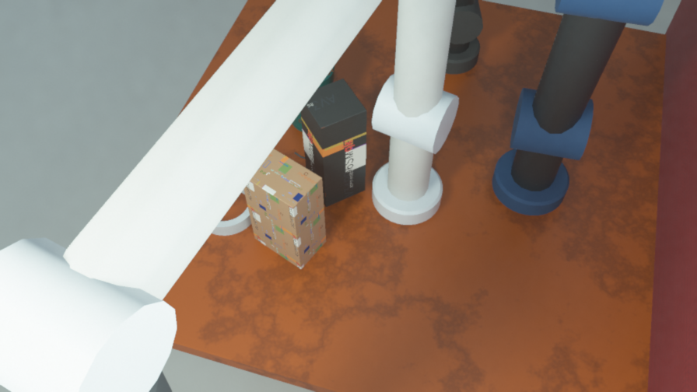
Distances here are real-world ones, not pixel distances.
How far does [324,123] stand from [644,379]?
0.550 m

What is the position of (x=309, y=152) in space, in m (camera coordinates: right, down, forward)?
(-0.060, -0.066, 1.030)

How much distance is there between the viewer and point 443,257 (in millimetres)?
1018

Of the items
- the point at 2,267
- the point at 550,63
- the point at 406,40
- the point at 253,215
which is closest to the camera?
the point at 2,267

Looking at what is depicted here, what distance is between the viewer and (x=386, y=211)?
1039mm

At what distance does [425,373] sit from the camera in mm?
913

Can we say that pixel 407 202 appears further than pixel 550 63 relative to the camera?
Yes

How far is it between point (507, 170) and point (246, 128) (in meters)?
0.699

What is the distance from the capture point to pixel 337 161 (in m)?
0.992

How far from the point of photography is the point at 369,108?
1.192 m

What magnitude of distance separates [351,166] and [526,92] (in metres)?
0.274

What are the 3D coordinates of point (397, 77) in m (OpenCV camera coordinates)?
(0.062, -0.148, 0.843)

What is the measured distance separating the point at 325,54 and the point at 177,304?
594 millimetres

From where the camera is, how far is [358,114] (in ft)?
3.059

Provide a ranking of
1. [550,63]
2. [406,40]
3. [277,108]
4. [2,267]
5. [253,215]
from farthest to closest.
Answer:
[253,215]
[550,63]
[406,40]
[277,108]
[2,267]

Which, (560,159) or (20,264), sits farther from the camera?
(560,159)

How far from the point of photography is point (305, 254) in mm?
991

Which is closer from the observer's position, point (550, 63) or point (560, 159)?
point (550, 63)

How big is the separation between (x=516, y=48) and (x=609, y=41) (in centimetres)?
53.5

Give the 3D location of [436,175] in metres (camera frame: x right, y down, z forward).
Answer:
(0.137, -0.032, 1.063)

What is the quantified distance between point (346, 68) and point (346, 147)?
321 mm

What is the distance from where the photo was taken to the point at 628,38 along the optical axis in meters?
1.292

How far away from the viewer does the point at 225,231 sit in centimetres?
103.3
